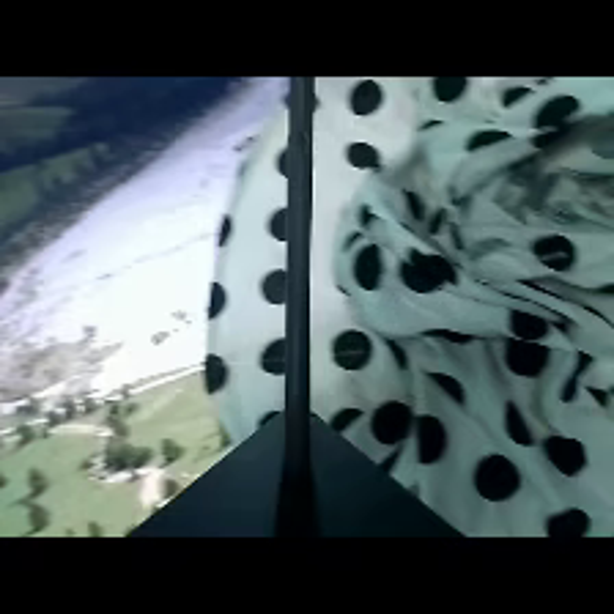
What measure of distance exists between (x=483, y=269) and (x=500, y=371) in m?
0.066

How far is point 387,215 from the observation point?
435 millimetres

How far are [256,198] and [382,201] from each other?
0.087 metres

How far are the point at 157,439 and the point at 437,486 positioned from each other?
17.8 cm

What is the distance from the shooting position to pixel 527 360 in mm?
422

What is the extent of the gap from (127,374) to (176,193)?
5.40 inches

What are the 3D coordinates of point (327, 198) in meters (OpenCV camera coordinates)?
(0.029, -0.084, 0.456)

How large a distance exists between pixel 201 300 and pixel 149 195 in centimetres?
9.2

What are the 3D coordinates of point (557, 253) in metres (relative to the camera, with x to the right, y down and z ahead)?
(0.172, -0.042, 0.416)

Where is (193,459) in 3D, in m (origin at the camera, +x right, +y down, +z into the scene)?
(-0.059, 0.089, 0.416)

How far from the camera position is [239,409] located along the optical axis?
41.2 cm

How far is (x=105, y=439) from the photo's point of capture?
425 millimetres

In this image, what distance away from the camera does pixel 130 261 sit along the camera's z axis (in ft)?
1.520

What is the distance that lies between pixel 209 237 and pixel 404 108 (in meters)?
0.171

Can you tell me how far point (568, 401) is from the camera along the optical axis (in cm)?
41.5

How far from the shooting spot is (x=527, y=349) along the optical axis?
42.4cm

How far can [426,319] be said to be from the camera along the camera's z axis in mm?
421

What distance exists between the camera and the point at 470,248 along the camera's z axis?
428mm
